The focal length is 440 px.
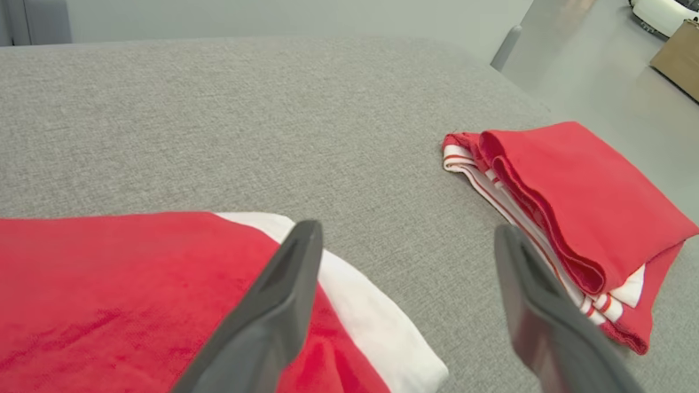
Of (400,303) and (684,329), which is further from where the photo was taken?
(684,329)

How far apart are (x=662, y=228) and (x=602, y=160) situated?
8.0 centimetres

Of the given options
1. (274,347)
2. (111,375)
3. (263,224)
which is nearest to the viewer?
(274,347)

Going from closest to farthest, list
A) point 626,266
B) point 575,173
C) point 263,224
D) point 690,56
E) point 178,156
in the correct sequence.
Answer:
point 263,224 < point 178,156 < point 626,266 < point 575,173 < point 690,56

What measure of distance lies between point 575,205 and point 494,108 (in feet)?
0.533

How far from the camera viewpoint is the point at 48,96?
255mm

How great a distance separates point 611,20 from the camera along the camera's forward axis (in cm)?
257.4

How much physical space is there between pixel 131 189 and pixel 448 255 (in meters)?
0.175

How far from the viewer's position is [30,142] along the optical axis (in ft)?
0.740

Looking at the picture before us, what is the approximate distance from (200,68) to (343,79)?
11.1 cm

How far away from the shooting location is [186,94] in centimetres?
28.8

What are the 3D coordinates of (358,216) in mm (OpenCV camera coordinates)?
(6, 12, 255)

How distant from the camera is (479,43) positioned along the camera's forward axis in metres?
1.040

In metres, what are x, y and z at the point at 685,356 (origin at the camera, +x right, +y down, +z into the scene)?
(0.244, 0.116, 0.280)

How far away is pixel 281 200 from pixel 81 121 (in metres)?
0.115

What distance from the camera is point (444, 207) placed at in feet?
0.939

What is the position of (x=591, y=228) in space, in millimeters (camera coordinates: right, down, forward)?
(171, 22, 288)

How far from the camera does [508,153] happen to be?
293 millimetres

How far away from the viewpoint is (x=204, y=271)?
0.478 feet

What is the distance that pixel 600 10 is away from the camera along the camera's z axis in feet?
8.830

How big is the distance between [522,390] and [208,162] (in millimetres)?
210

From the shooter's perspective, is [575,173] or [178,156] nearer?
[178,156]
